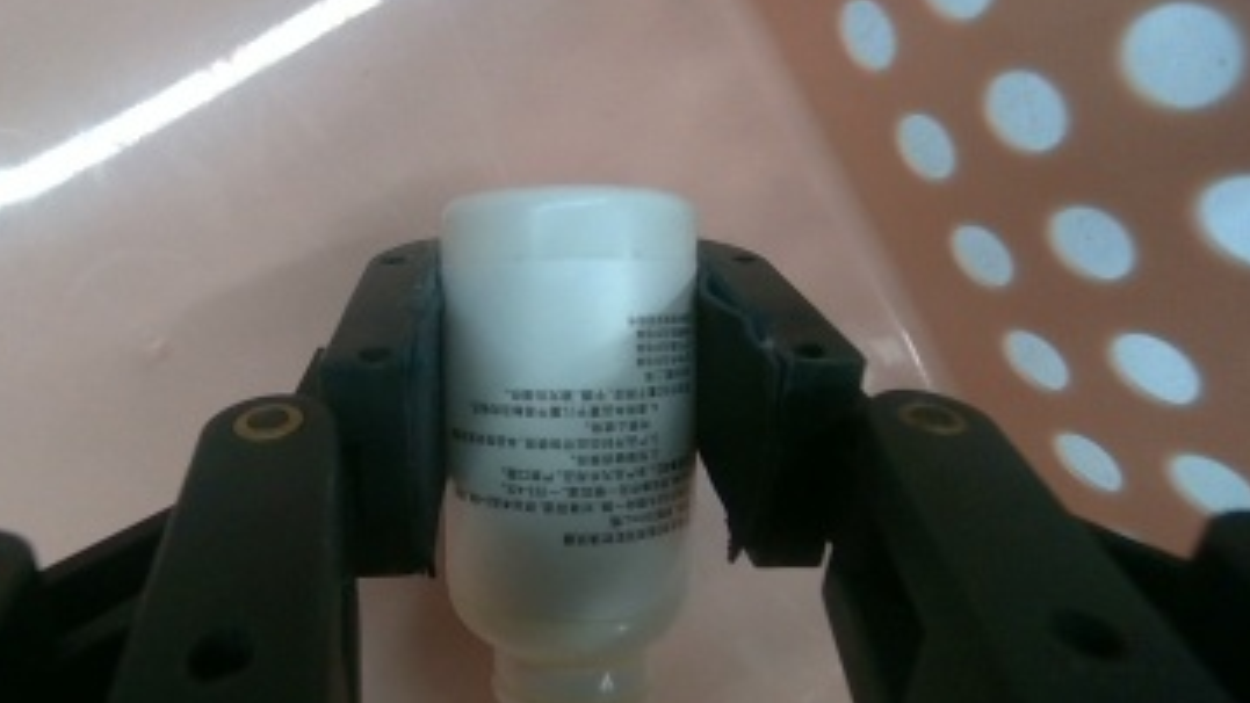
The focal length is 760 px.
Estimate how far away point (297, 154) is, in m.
0.104
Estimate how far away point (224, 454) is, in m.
0.067
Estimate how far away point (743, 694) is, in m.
0.117
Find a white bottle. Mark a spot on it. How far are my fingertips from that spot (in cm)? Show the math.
Where the fingertips would meet: pixel (556, 319), depth ≈ 10.8 cm
White bottle: pixel (565, 255), depth ≈ 7.8 cm
Forward = object depth - fingertip depth = 7.8 - 10.8 = -3.0 cm
Right of the fingertips ≈ 0.0 cm
Down from the fingertips ≈ -0.5 cm
Straight-line distance = √(forward² + right² + down²) = √((-3.0)² + 0.0² + (-0.5)²) = 3.0 cm
